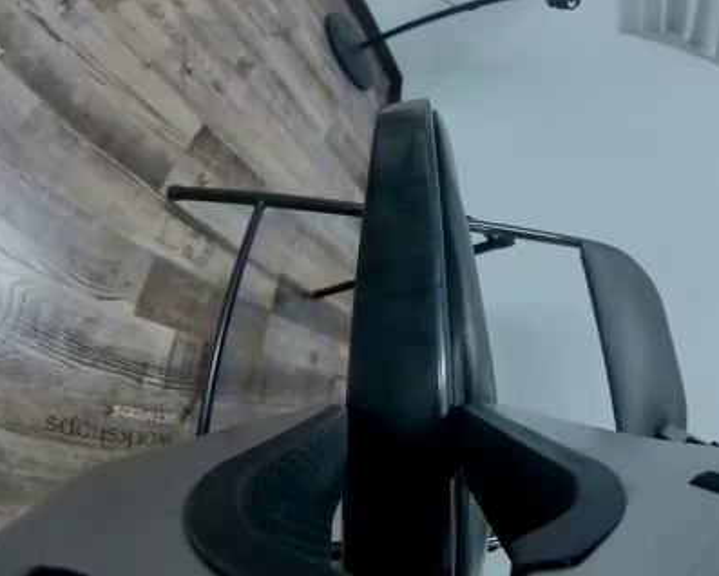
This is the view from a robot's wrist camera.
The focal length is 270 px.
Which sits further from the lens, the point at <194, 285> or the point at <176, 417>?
the point at <194, 285>
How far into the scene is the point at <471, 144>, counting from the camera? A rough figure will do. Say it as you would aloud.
one hundred centimetres
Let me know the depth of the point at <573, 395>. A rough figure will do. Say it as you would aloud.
fifty-three centimetres
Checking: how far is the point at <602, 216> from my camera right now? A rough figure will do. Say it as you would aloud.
sixty-three centimetres
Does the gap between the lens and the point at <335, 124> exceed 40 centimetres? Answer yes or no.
yes
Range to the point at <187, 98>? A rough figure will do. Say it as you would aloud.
forty-four centimetres
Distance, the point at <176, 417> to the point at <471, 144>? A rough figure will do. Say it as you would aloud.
one hundred twenty-eight centimetres
